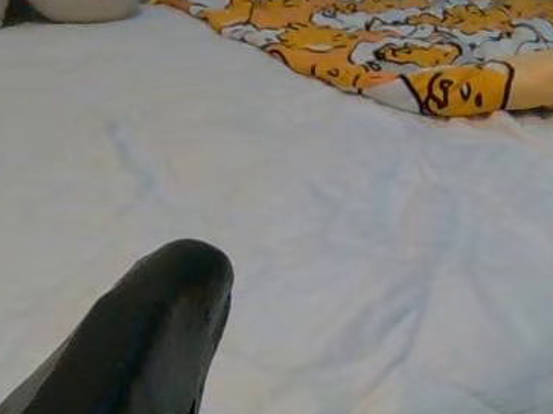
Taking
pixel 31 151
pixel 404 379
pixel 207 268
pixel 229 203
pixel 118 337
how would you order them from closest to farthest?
1. pixel 118 337
2. pixel 207 268
3. pixel 404 379
4. pixel 229 203
5. pixel 31 151

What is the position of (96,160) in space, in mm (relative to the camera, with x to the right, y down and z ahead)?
(-158, -41, 579)

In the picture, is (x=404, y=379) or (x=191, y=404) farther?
(x=404, y=379)

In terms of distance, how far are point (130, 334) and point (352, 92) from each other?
67.2 centimetres

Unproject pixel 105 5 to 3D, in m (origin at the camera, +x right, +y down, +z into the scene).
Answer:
(-0.289, -0.345, 1.122)

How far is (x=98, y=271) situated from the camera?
1.348 ft

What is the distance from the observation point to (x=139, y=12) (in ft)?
3.935

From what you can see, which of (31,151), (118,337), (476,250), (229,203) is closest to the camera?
(118,337)

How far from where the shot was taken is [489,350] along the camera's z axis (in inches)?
13.33

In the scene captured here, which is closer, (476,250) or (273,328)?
(273,328)

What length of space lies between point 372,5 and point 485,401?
98.4 centimetres

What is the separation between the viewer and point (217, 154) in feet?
1.902

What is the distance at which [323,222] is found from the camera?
45.4 cm

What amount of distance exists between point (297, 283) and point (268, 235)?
0.064m

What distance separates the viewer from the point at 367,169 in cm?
53.2

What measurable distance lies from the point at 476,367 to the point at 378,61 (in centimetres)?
55.5

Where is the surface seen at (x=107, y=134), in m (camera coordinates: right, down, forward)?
(-0.163, -0.070, 0.634)

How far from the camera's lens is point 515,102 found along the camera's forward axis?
617 mm

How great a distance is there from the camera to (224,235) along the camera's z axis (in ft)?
1.459

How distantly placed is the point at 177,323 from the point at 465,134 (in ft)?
1.822

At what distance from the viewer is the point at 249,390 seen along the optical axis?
1.011ft

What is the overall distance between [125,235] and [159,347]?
1.276 feet
